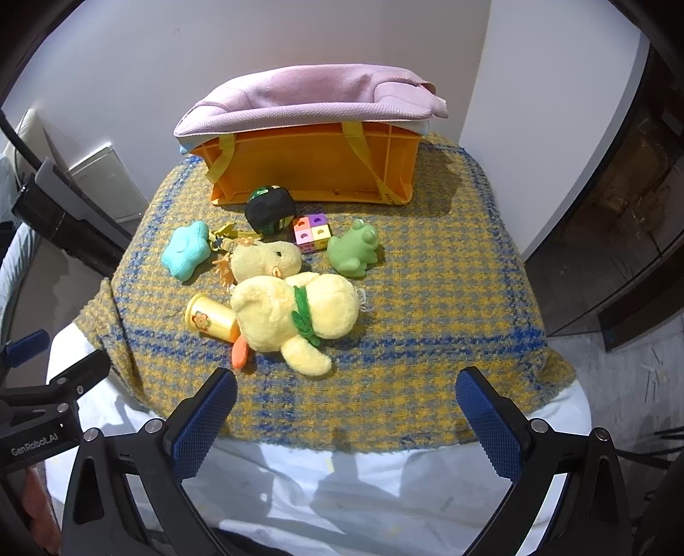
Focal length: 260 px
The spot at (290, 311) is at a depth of twenty-two centimetres.
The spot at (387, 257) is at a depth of thirty centimetres.
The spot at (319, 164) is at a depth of twenty-nine centimetres.
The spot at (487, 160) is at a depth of thirty-eight centimetres.
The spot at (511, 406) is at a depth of seven centimetres.
